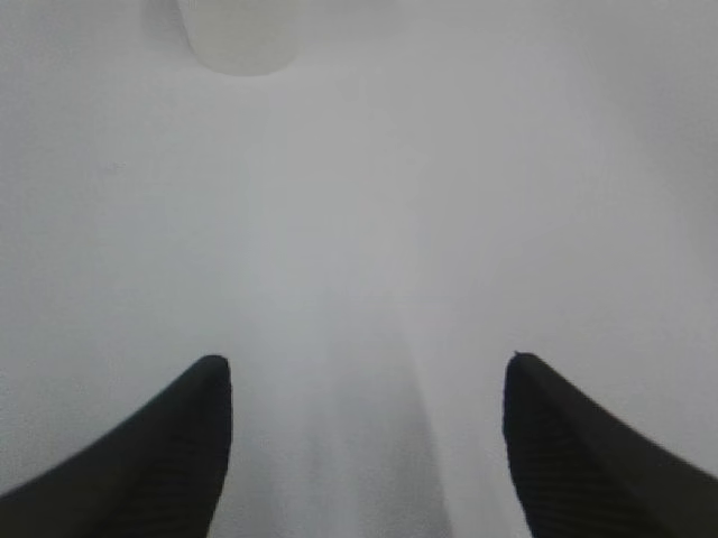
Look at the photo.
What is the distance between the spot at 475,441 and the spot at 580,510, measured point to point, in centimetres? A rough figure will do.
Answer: ~9cm
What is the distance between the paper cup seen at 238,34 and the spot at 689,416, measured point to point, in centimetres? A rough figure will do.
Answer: ~24cm
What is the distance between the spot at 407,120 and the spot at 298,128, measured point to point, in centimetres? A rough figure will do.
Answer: ~5cm
